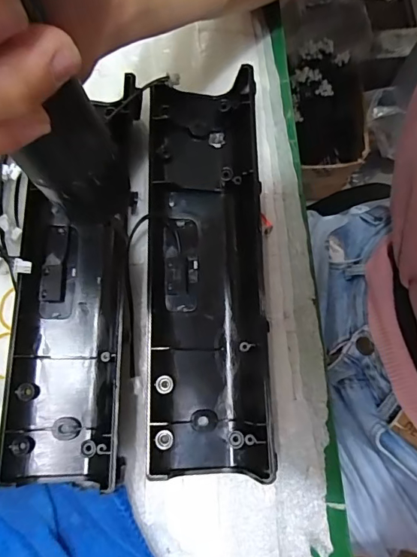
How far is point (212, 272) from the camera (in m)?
0.256
